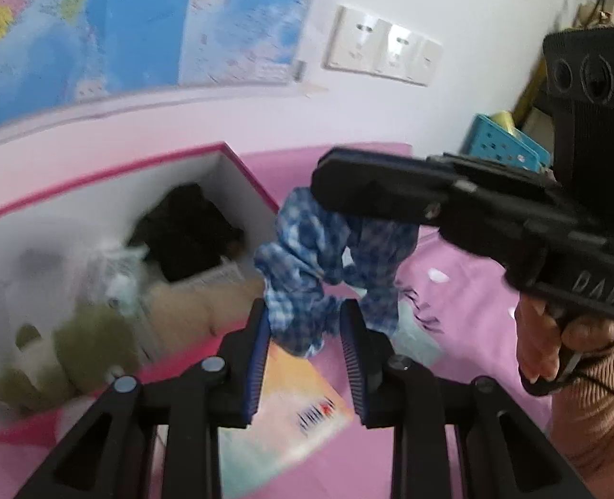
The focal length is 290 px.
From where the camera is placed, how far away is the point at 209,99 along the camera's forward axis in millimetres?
252

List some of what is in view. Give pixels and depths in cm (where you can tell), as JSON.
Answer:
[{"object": "plush toys", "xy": [58, 360]}, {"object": "pink bedspread", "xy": [455, 264], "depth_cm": 40.5}, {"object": "open box", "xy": [240, 174], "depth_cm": 25.3}, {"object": "blue checked cloth", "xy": [312, 264], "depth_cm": 10.9}]

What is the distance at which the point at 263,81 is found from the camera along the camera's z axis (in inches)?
10.75

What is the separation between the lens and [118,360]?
0.14 m

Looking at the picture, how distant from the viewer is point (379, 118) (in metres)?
0.43

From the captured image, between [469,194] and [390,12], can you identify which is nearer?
[469,194]

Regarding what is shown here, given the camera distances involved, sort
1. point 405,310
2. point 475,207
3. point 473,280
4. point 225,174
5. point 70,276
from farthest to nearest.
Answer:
point 473,280
point 405,310
point 225,174
point 70,276
point 475,207

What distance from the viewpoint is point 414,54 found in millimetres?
355

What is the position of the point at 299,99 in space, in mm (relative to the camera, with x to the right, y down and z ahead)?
(-9, -180, 320)

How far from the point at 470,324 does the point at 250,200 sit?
0.32 m

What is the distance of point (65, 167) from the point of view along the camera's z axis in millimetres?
197

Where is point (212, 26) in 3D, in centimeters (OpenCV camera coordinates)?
(-8.4, -19.5, 19.2)

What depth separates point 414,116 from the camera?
489 millimetres

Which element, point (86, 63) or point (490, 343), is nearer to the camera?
point (86, 63)

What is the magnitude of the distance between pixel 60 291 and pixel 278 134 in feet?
1.00

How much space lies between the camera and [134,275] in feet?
0.72

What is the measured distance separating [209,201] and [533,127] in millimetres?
1177

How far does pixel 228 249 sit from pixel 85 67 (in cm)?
21.9
